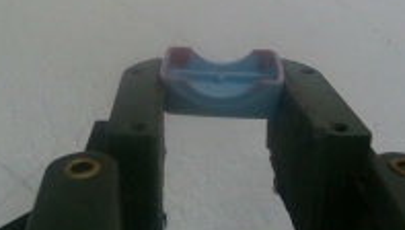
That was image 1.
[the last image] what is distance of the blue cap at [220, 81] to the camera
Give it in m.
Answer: 0.083
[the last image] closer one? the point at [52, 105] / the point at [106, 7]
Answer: point at [52, 105]
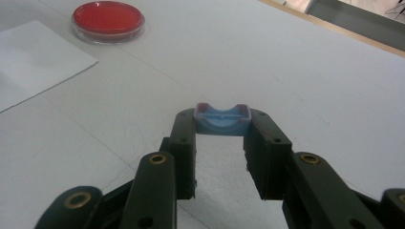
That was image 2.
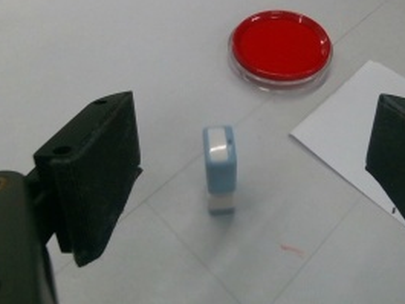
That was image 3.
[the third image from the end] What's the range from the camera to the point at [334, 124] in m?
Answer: 0.073
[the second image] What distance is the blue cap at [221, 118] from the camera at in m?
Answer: 0.083
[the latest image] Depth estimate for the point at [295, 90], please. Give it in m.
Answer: 0.237
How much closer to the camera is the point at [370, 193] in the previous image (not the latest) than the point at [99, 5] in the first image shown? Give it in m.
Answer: 0.044
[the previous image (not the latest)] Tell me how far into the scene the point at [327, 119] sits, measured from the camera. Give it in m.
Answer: 0.204
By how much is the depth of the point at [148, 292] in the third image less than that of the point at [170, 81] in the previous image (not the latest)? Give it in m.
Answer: 0.028
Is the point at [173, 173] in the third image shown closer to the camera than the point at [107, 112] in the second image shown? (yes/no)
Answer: no
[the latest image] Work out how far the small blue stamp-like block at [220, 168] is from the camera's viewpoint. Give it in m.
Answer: 0.149
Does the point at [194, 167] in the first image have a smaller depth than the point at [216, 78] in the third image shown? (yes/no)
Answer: yes
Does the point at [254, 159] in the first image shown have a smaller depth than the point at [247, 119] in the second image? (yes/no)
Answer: no
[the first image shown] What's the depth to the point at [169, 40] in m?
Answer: 0.194
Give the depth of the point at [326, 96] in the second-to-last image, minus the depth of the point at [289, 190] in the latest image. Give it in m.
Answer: 0.032
